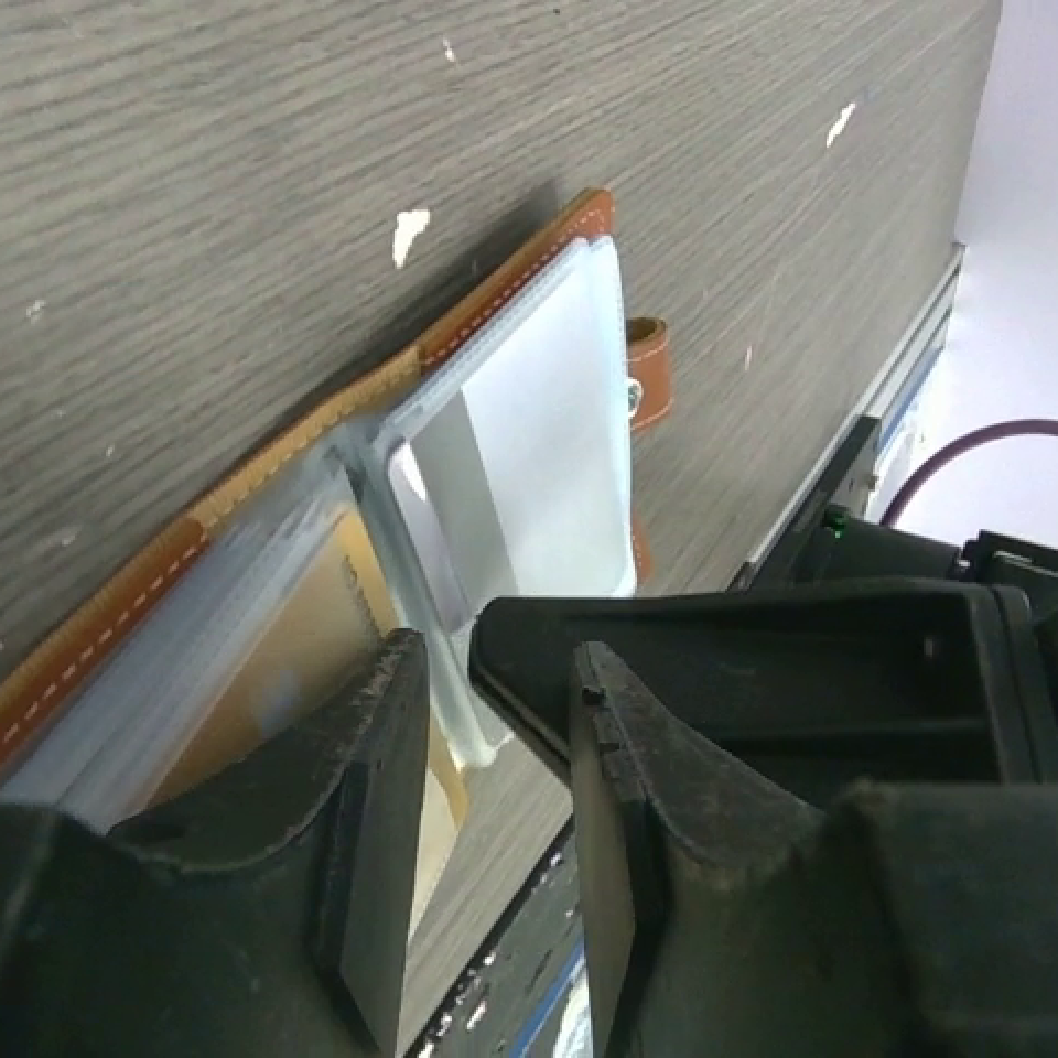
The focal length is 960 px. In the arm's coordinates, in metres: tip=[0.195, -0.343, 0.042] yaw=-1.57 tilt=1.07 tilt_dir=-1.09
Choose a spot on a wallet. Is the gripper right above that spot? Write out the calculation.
Wallet: pixel (435, 501)
Going straight down, the gripper lands at: (356, 602)
Error right in the image ≈ 0.003 m
Error up in the image ≈ 0.021 m
Image right, in the arm's axes = (cos(yaw), sin(yaw)) = (cos(-1.57), sin(-1.57)) = (0.001, -1.000)
Image up, in the arm's axes = (-sin(yaw), cos(yaw)) = (1.000, 0.001)
Move = error right × image right + error up × image up = 0.003 × (0.001, -1.000) + 0.021 × (1.000, 0.001) = (0.021, -0.003) m
Target = tip + move = (0.195, -0.343) + (0.021, -0.003) = (0.216, -0.346) m
Distance to move = √(0.021² + (-0.003)²) = 0.021 m
Lined up (within 0.02 m)? 0.021 ≥ 0.02, so no
